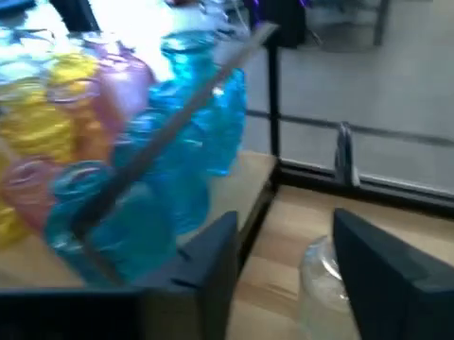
<question>If you had to nudge the pink vase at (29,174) out of the gripper's reach, which direction, left or right, in the camera frame would you nudge it?
(A) left
(B) right</question>
<answer>A</answer>
<question>From the camera's perspective, should a hand pushing the pink vase sideways toward the gripper start on its right or left side?
(A) right
(B) left</question>
<answer>B</answer>
